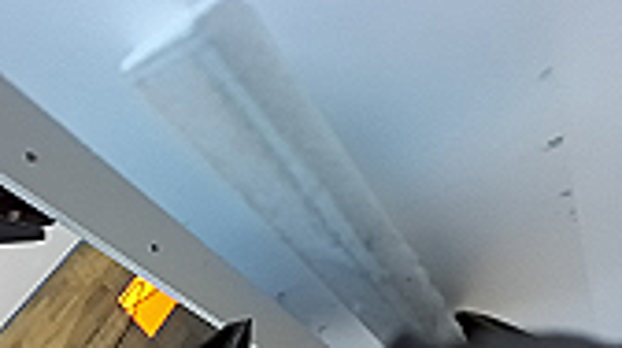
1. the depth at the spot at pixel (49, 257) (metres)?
1.86 m
